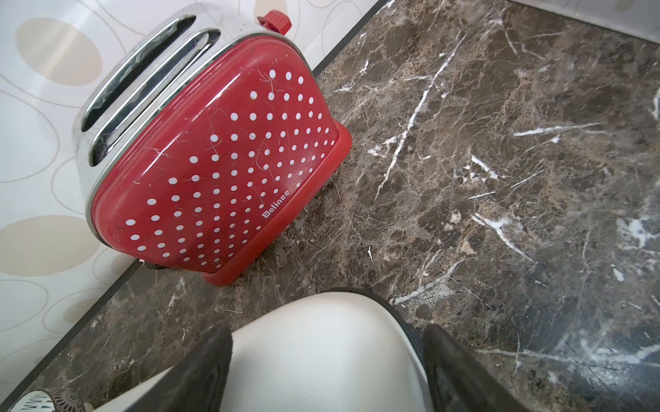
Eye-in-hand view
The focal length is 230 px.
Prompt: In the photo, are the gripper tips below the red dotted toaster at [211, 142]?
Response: Yes.

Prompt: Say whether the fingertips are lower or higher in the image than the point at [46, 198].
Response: In the image, the fingertips appear lower than the point at [46, 198].

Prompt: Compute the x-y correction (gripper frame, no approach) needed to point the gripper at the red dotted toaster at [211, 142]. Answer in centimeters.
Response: Go 9.8 centimeters left and 4.4 centimeters up.

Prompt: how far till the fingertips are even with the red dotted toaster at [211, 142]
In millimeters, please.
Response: 135 millimeters more.

